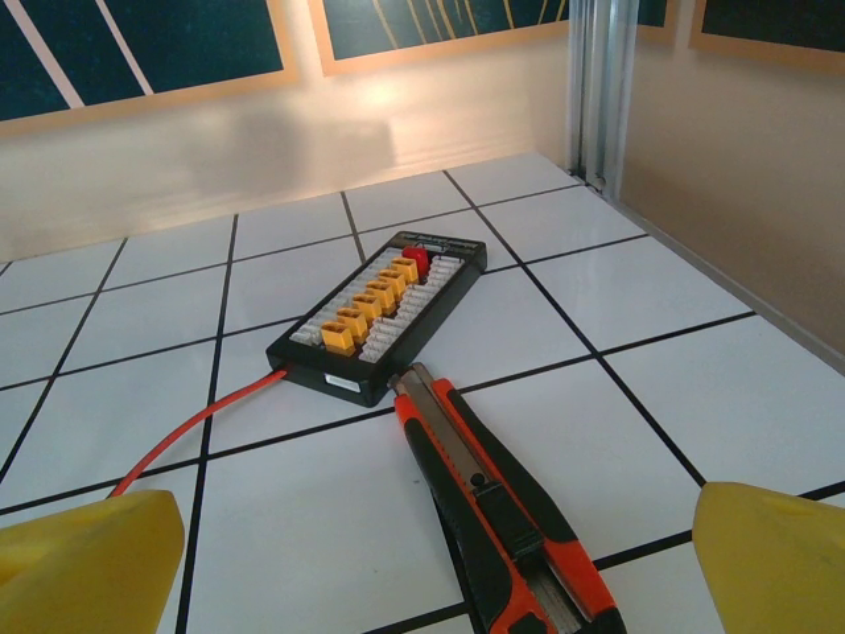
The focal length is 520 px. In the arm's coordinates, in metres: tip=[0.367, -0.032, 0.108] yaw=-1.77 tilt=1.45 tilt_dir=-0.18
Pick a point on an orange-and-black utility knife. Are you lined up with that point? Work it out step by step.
Orange-and-black utility knife: at (508, 515)
Going straight down, the gripper lands: below the picture
Error right in the picture ~ 0.018 m
Error up in the picture ~ 0.055 m
Picture right, in the arm's axes = (cos(yaw), sin(yaw)) = (cos(-1.77), sin(-1.77)) = (-0.198, -0.980)
Picture up, in the arm's axes = (-sin(yaw), cos(yaw)) = (0.980, -0.198)
Move = error right * picture right + error up * picture up = 0.018 * (-0.198, -0.980) + 0.055 * (0.980, -0.198) = (0.050, -0.029) m
Target = tip + move = (0.367, -0.032) + (0.050, -0.029) = (0.417, -0.061) m
Distance to move = sqrt(0.050**2 + (-0.029)**2) = 0.058 m
Lined up (within 0.02 m)? 0.058 >= 0.02, so no
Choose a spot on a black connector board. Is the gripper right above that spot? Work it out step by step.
Black connector board: at (376, 317)
Going straight down, the gripper lands: below the picture
Error right in the picture ~ -0.037 m
Error up in the picture ~ 0.184 m
Picture right, in the arm's axes = (cos(yaw), sin(yaw)) = (cos(-1.77), sin(-1.77)) = (-0.198, -0.980)
Picture up, in the arm's axes = (-sin(yaw), cos(yaw)) = (0.980, -0.198)
Move = error right * picture right + error up * picture up = -0.037 * (-0.198, -0.980) + 0.184 * (0.980, -0.198) = (0.188, 0.000) m
Target = tip + move = (0.367, -0.032) + (0.188, 0.000) = (0.555, -0.032) m
Distance to move = sqrt(0.188**2 + 0.000**2) = 0.188 m
Lined up (within 0.02 m)? 0.188 >= 0.02, so no
